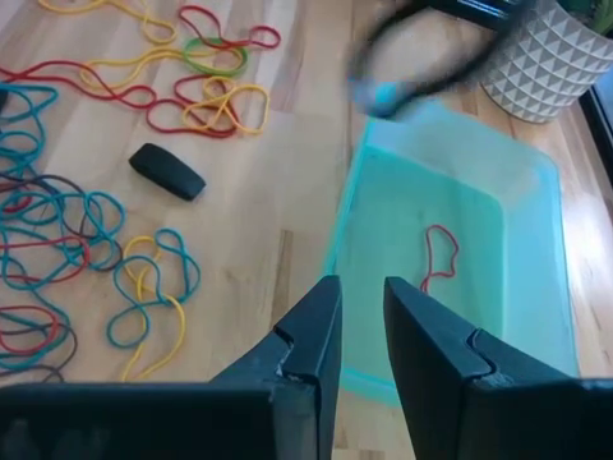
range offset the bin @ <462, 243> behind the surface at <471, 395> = 32cm
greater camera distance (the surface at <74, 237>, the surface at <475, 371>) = The surface at <74, 237>
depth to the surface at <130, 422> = 4cm
